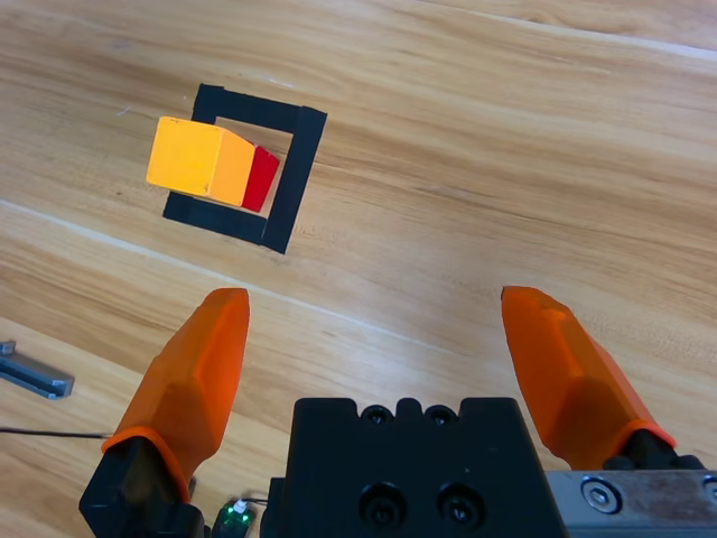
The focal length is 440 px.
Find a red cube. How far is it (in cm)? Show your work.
Pixel: (260, 178)
Opposite edges: (253, 211), (268, 151)
Apparent size = √((268 - 253)² + (211 - 151)²) = 62 px
Physical size ≈ 4.1 cm
Distance = focal length · physical size / apparent size = 440 · 4.1 / 62 = 29.1 cm
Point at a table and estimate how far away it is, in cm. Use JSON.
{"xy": [504, 168], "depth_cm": 28.0}
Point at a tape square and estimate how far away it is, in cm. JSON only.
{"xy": [294, 181], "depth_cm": 30.8}
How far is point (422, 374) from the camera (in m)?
0.29
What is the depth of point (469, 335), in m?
0.28
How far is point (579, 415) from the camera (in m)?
0.10
